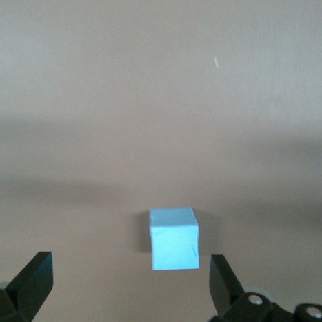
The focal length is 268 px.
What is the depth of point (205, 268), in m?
0.389
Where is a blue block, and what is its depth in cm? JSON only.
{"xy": [174, 238], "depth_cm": 30.7}
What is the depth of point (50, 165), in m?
0.353
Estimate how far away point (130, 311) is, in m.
0.409
